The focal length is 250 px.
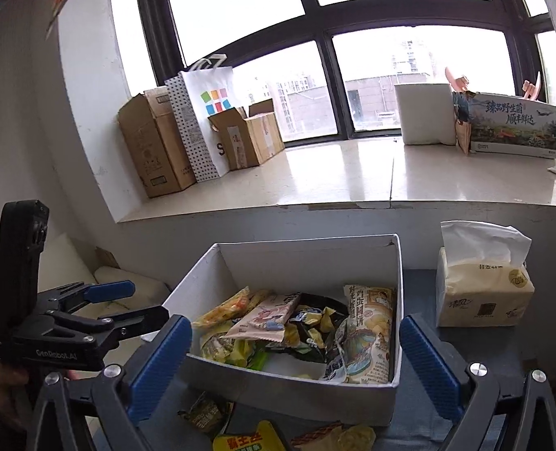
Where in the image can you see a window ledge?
(339, 175)

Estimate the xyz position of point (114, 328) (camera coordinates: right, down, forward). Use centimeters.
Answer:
(-10.4, 6.1, 12.3)

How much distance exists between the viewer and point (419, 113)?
1.822 ft

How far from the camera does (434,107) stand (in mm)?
523

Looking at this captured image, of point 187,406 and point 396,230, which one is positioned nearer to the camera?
point 187,406

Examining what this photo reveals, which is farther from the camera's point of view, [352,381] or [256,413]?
[256,413]

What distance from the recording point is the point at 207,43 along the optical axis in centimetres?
89.0

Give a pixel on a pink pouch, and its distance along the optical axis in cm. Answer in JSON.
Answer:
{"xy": [265, 318], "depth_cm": 29.1}

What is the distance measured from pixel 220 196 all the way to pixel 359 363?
0.51 metres

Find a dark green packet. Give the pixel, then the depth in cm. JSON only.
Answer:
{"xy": [206, 412], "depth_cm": 23.5}

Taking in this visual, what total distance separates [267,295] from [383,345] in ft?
0.73

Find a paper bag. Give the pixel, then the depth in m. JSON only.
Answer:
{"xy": [204, 118], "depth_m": 0.765}

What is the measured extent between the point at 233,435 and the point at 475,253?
0.37 m

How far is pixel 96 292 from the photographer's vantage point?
0.642 ft

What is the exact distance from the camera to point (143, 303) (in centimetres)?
82.8

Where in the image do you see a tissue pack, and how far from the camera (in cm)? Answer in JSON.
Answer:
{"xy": [483, 285], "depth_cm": 22.0}

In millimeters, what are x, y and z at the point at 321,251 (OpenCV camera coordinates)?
(60, 36, 344)

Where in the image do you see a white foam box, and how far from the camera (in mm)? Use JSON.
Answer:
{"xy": [424, 114], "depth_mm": 548}

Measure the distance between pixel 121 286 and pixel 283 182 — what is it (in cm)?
42.3

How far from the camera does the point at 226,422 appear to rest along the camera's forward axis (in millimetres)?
238

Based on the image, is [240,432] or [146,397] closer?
[146,397]

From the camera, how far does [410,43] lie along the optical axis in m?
0.60

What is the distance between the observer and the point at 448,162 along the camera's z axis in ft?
1.47
